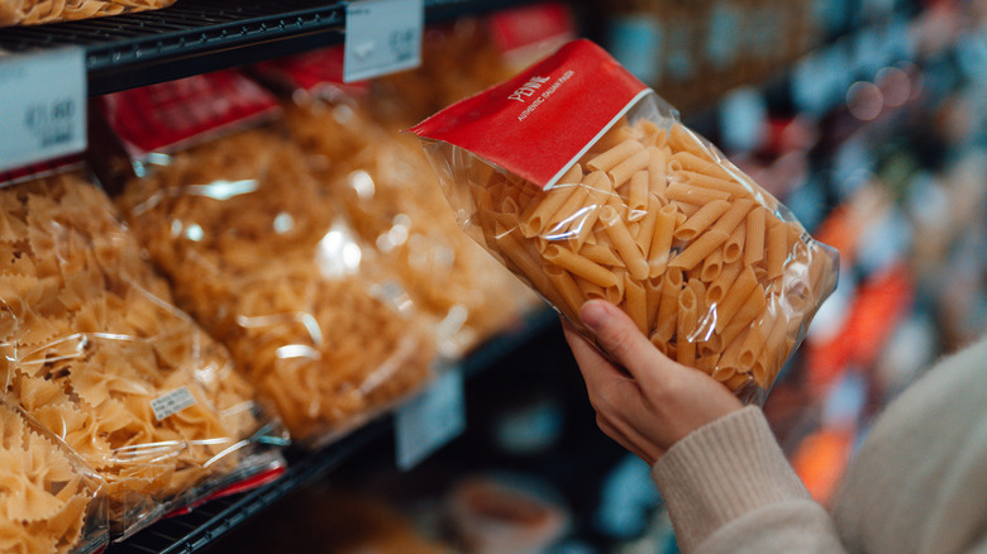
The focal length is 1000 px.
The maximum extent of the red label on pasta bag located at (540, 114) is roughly 13.3 centimetres.
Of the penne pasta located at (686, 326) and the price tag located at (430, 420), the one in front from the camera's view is the penne pasta.
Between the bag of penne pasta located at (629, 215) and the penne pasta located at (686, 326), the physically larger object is the bag of penne pasta.
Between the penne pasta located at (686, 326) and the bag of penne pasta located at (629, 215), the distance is 7.2 centimetres.
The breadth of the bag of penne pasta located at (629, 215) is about 13.0 centimetres.
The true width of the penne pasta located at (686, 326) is 1.1 centimetres.
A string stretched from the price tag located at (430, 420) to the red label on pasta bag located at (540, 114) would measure 29.1 centimetres.
